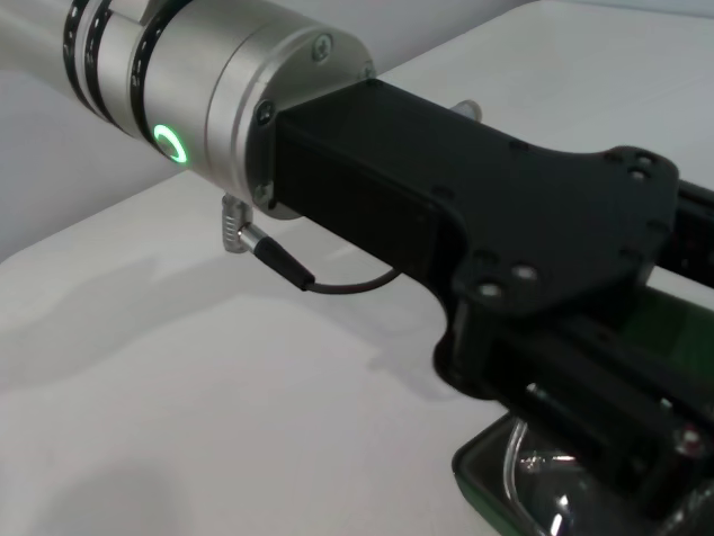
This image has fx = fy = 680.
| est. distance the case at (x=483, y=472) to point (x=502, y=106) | 32 centimetres. |
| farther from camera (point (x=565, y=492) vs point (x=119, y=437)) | Point (x=119, y=437). |
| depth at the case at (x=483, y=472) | 23 centimetres. |
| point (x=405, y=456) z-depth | 27 centimetres. |
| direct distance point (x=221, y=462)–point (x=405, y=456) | 9 centimetres. |
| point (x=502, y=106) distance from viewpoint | 48 centimetres. |
